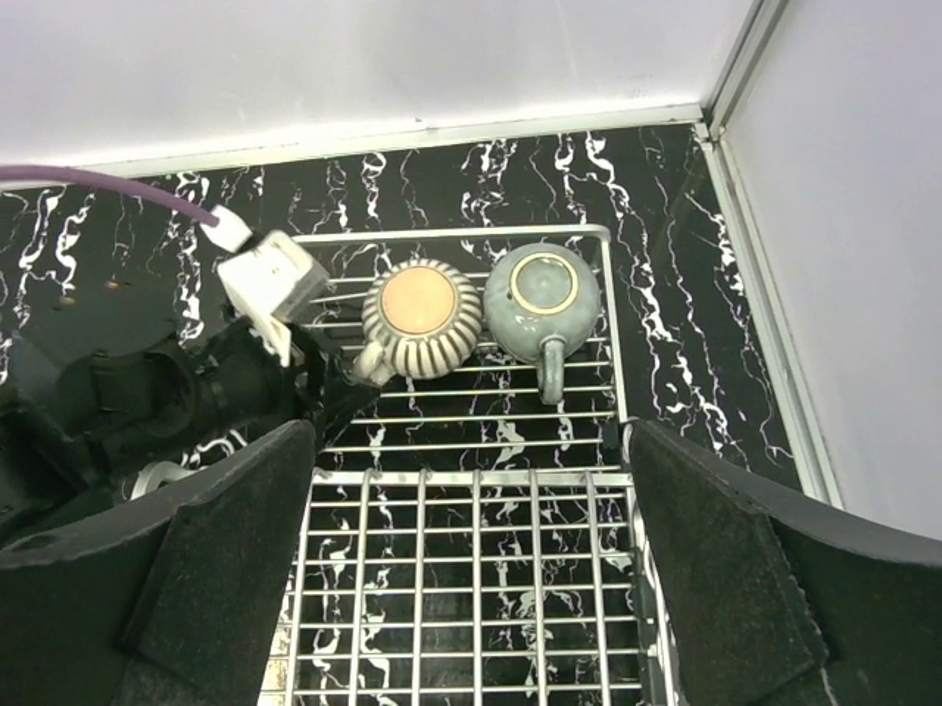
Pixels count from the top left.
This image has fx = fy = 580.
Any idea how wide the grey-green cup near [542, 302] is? 89 millimetres.
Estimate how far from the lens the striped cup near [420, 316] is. 455 millimetres.
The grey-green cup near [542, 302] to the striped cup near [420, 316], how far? 96 millimetres.
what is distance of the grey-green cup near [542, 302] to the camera 447 millimetres.
